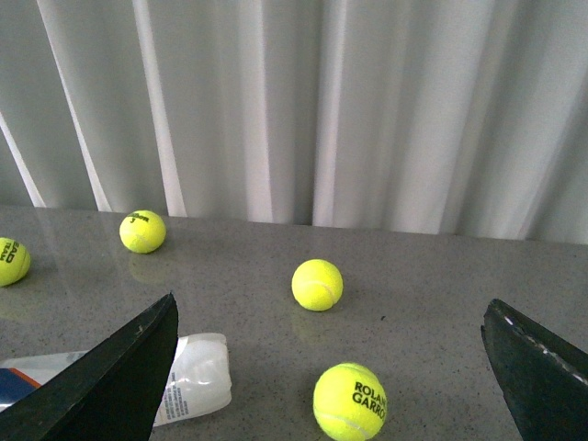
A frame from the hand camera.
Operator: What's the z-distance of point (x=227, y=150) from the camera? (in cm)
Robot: ~66.7 cm
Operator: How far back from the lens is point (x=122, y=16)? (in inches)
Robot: ~22.0 in
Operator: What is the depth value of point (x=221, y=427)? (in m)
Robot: ~0.354 m
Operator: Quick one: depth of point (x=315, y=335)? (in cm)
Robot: ~45.8 cm
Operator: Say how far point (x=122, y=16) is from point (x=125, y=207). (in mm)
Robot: ~345 mm
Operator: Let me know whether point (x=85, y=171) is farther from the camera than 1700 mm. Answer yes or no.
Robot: no
